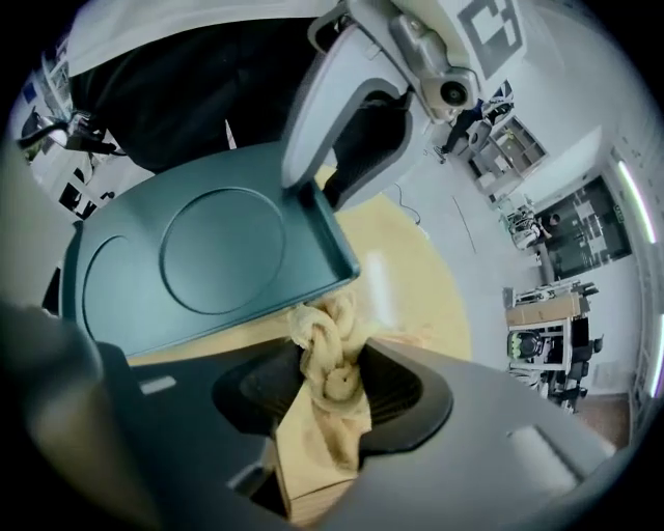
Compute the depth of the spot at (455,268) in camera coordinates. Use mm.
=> 1436
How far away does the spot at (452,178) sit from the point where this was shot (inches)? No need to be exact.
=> 73
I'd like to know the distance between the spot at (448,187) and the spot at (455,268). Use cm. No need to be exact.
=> 117
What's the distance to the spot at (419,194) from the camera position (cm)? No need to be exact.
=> 150
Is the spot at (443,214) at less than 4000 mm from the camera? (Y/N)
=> Y
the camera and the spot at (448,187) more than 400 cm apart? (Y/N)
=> N
